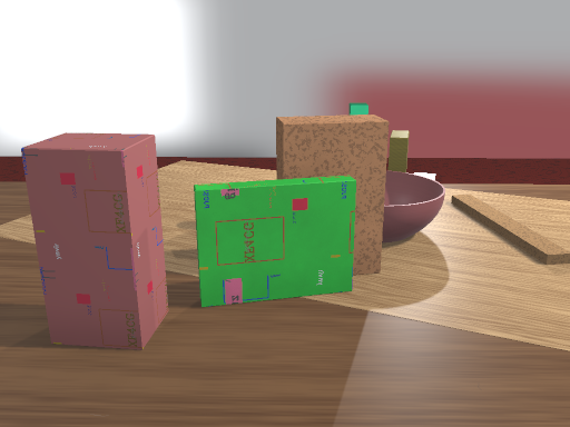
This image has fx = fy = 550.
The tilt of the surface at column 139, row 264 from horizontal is 90°.
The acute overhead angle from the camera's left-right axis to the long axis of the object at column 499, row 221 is 81°.
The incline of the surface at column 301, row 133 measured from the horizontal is 90°.
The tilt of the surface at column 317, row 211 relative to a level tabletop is 90°.
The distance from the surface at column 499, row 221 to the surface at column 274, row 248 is 32.3cm.
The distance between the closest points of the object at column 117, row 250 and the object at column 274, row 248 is 2.8cm.
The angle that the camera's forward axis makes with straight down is 72°.
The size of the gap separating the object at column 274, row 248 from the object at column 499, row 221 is 21.4cm.
